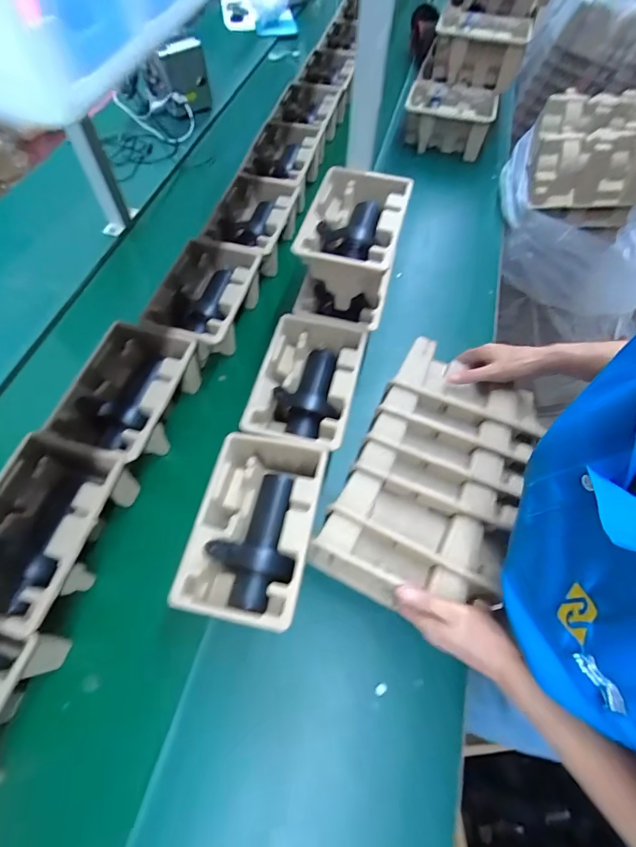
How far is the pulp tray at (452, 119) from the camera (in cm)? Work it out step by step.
Endpoints: (405, 102), (495, 120)
Real size ≈ 24.9 cm
Size in pixels = sqrt((495 - 405)^2 + (120 - 102)^2) = 92 px
Focal length ≈ 390 px
Depth = focal length * real size / size in pixels = 390 * 24.9 / 92 = 105.6 cm
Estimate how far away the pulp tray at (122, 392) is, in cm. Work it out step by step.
Endpoints: (162, 328), (103, 448)
Real size ≈ 21.9 cm
Size in pixels = sqrt((162 - 103)^2 + (448 - 328)^2) = 134 px
Depth = focal length * real size / size in pixels = 390 * 21.9 / 134 = 63.7 cm
